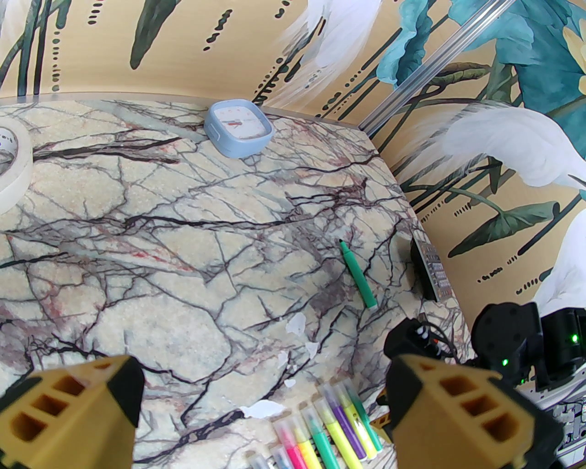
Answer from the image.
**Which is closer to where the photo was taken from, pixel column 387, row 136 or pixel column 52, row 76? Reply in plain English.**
Comparing pixel column 387, row 136 and pixel column 52, row 76, the smaller distance from the camera belongs to pixel column 52, row 76.

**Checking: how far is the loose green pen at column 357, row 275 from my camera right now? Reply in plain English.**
From where the picture was taken, the loose green pen at column 357, row 275 is about 44.6 centimetres away.

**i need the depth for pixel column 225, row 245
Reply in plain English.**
The camera sees pixel column 225, row 245 at a depth of 35.9 centimetres.

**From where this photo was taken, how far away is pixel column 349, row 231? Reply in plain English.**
From the lens, pixel column 349, row 231 is about 51.2 centimetres away.

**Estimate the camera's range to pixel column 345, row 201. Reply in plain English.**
In this image, the depth of pixel column 345, row 201 is roughly 55.0 centimetres.

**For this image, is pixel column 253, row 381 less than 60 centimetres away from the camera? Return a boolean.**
True

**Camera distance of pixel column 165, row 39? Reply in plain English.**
The camera is separated from pixel column 165, row 39 by 36.0 centimetres.

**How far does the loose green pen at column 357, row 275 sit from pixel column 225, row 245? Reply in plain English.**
Measured in 3D, the distance from pixel column 225, row 245 to the loose green pen at column 357, row 275 is 21.2 centimetres.

